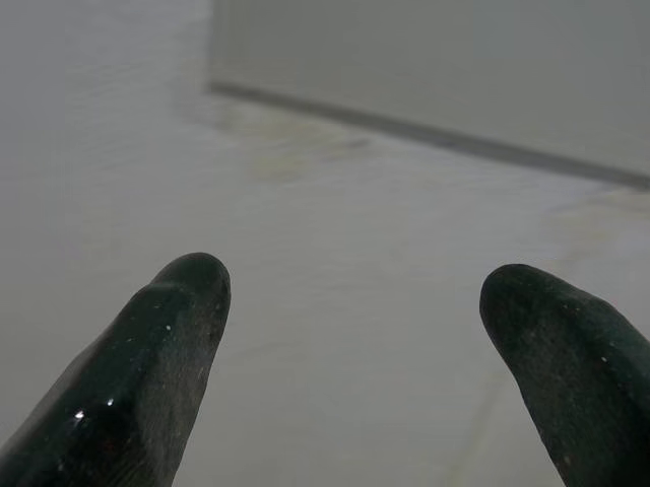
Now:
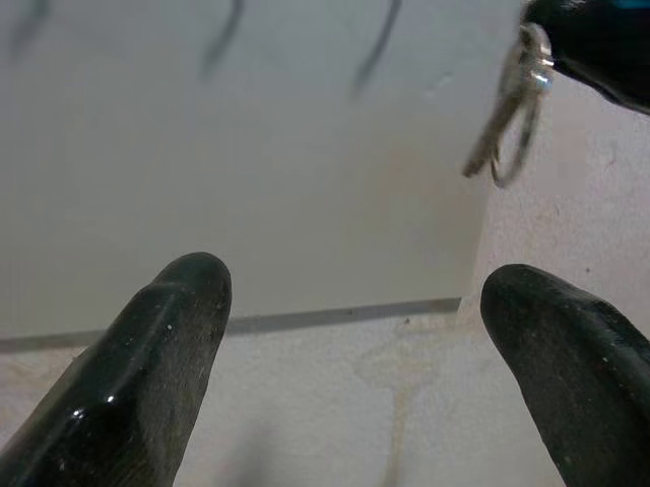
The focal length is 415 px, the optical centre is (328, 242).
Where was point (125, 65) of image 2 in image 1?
out of view
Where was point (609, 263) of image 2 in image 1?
out of view
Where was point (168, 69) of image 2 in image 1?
out of view
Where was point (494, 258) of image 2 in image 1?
out of view
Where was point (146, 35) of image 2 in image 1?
out of view
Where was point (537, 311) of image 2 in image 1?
on the gripper
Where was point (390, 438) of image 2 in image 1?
hidden
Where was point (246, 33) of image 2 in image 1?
out of view
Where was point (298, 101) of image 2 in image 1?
out of view
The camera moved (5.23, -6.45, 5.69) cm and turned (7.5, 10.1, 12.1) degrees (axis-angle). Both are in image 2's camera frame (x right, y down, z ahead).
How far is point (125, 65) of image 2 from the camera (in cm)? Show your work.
Match in image 1: out of view, so can't triangulate
Depth ≈ 15.1 cm
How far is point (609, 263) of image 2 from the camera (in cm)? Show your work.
Match in image 1: out of view, so can't triangulate
Depth ≈ 27.1 cm
